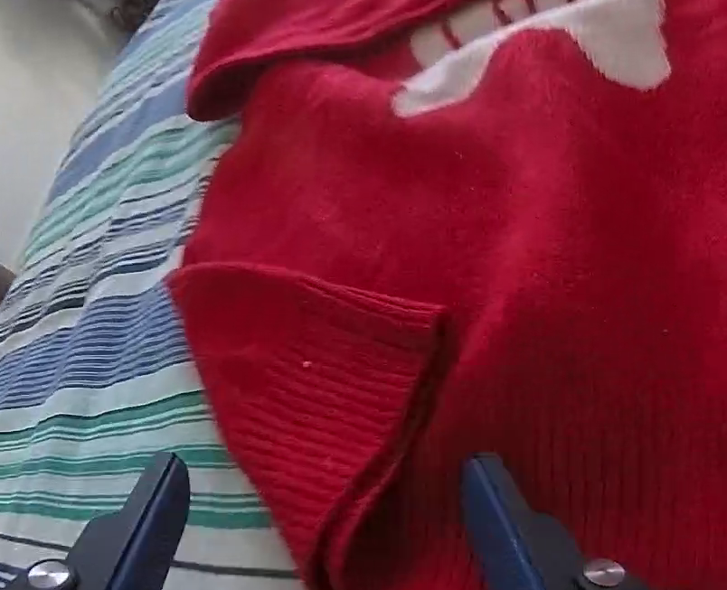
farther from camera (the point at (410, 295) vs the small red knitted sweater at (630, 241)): the point at (410, 295)
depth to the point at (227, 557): 5.8 inches
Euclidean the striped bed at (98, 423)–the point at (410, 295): 6.4 inches
